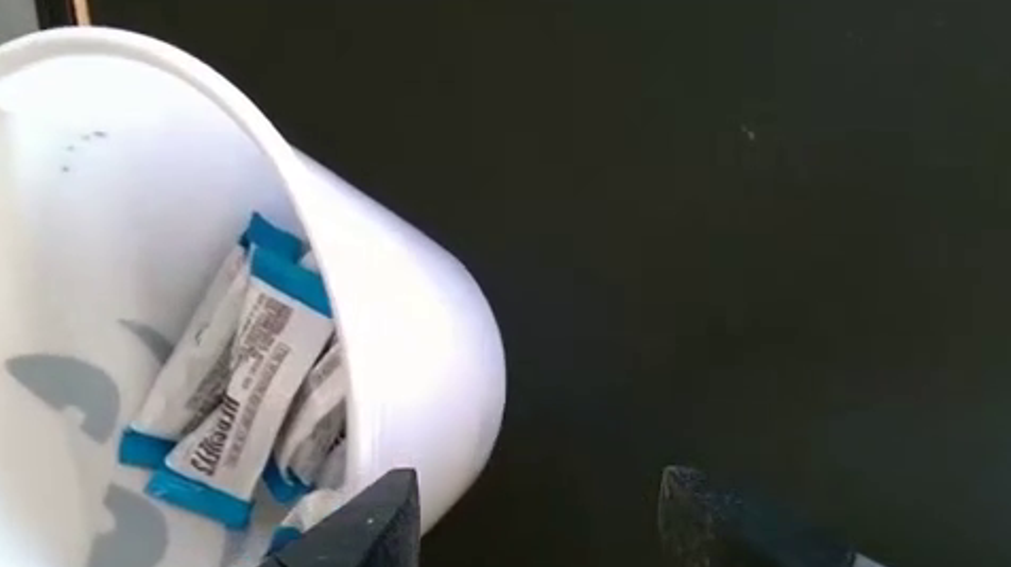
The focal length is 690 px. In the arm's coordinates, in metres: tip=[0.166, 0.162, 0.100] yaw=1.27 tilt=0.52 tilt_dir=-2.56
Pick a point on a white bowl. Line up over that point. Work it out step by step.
White bowl: pixel (45, 315)
Where the gripper would land: (667, 428)
Offset right in the image: about -0.148 m
Offset up in the image: about 0.033 m
Image right, in the arm's axes = (cos(yaw), sin(yaw)) = (cos(1.27), sin(1.27)) = (0.296, 0.955)
Image up, in the arm's axes = (-sin(yaw), cos(yaw)) = (-0.955, 0.296)
Move = offset right * image right + offset up * image up = -0.148 * (0.296, 0.955) + 0.033 * (-0.955, 0.296) = (-0.075, -0.132) m
Goal = tip + move = (0.166, 0.162) + (-0.075, -0.132) = (0.091, 0.030) m
Length of the move = sqrt((-0.075)^2 + (-0.132)^2) = 0.152 m
Lined up already (within 0.02 m)? 0.152 >= 0.02, so no
